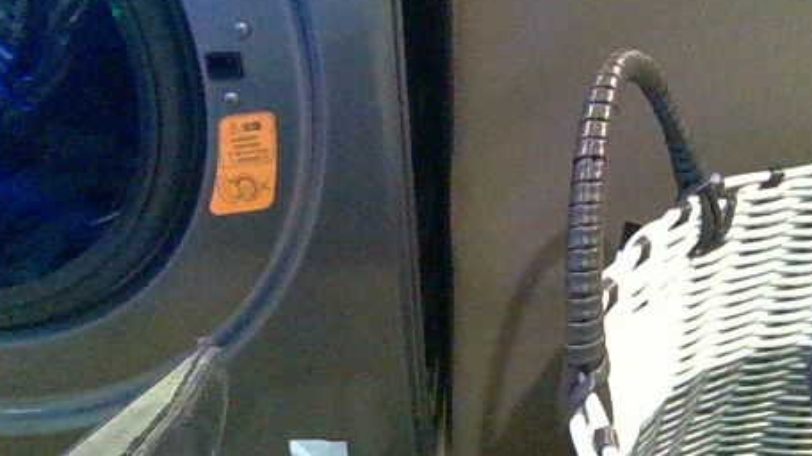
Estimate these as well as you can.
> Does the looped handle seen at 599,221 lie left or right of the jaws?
right
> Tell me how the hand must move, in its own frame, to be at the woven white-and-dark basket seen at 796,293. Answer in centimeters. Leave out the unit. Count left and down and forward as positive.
[-18.2, 16.5, 22.6]
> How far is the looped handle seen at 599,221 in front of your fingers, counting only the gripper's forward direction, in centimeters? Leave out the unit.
10.7
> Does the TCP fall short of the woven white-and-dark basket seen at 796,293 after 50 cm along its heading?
no
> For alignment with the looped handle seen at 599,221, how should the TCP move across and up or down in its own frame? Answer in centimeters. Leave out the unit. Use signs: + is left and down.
[-4.0, 4.5]
